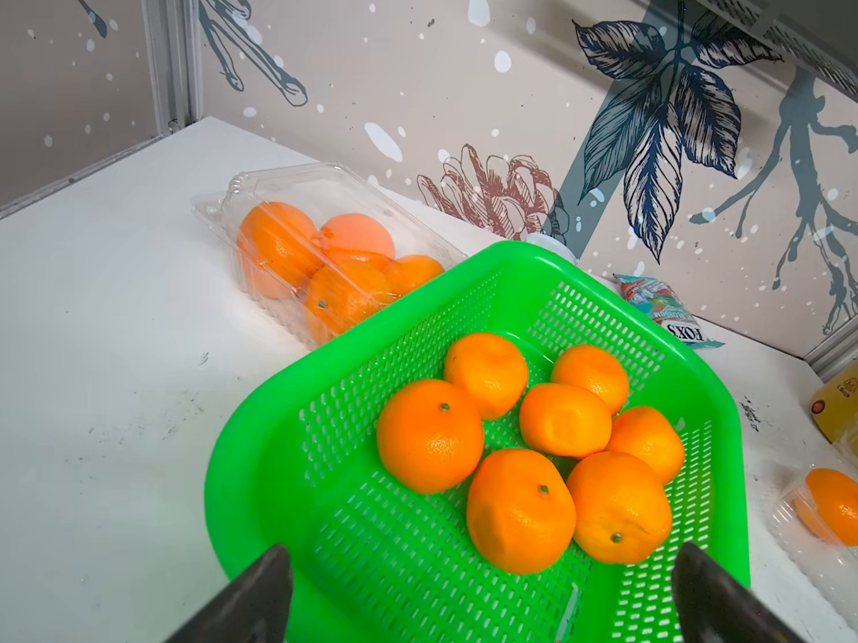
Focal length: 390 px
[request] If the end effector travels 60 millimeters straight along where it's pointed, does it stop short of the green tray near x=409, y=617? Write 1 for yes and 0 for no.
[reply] 1
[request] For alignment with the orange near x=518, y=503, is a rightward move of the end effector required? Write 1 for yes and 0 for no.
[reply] 1
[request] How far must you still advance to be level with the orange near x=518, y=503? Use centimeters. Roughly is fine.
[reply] Approx. 11 centimeters.
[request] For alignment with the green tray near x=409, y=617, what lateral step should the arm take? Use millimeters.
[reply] Left: 41 millimeters.
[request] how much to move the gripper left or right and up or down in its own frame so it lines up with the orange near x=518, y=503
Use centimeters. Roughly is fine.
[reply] Right: 2 centimeters; down: 11 centimeters.
